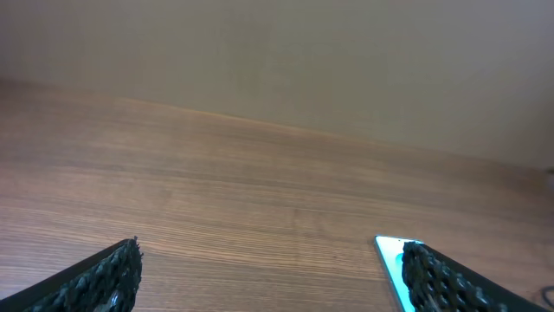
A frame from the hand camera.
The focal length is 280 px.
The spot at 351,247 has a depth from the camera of 35.3 centimetres.
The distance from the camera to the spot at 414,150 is 66.8 centimetres.
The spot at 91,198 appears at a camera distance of 33.4 centimetres.
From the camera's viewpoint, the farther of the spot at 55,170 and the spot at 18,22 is the spot at 18,22.
